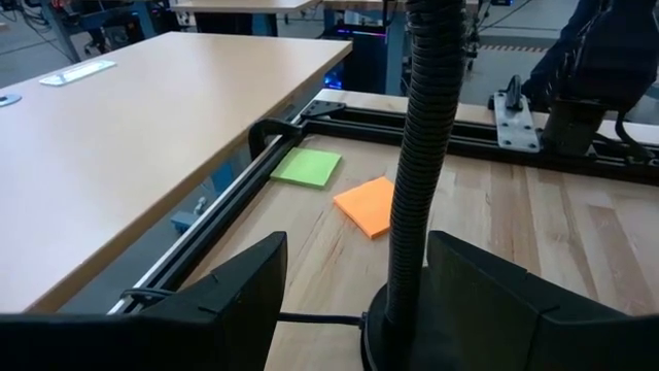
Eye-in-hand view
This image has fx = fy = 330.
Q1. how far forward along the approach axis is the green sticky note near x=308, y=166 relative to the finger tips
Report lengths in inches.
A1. 13.3 inches

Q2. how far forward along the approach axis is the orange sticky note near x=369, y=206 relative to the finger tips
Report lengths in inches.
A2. 10.1 inches

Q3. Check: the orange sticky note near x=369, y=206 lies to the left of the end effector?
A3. No

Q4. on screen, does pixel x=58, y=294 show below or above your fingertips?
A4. Below

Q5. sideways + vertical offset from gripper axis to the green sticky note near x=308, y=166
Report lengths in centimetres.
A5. 4.3 centimetres left, 7.1 centimetres down

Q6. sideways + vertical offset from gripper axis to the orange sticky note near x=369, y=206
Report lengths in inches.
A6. 1.2 inches right, 3.7 inches down

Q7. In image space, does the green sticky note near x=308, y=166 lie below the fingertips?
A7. No

